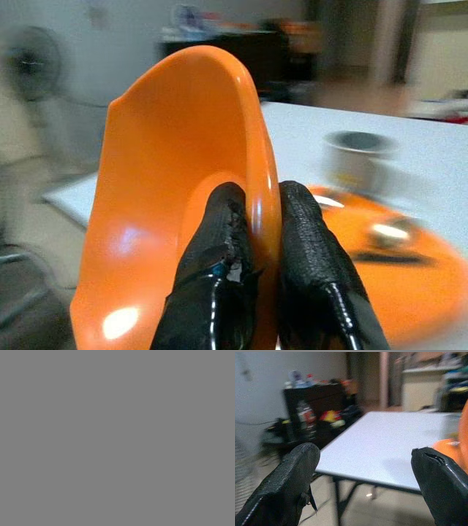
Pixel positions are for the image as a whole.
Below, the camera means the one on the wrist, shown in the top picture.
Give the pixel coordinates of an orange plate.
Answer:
(409, 299)

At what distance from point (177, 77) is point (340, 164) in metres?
0.34

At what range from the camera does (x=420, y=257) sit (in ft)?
0.98

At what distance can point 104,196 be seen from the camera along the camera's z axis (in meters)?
0.21

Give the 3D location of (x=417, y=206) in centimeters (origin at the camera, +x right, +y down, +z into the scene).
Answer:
(25.1, 4.8, 40.3)

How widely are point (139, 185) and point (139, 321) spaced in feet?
0.28

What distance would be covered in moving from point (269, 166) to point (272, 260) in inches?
0.93

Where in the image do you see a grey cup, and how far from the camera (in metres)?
[356,153], 0.410 metres

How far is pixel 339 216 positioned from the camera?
0.38m

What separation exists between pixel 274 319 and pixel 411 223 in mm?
337

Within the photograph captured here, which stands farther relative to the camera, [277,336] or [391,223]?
[391,223]

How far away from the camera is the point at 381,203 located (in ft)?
1.36

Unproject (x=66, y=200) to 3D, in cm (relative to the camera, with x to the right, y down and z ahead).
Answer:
(-27.7, 4.8, 49.0)

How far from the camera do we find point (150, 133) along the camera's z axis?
0.19m

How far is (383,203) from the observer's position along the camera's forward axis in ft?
1.36

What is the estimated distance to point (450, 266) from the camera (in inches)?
11.21

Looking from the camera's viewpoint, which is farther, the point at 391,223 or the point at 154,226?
the point at 391,223

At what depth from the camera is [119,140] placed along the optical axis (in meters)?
0.20

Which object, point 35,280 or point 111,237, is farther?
point 35,280
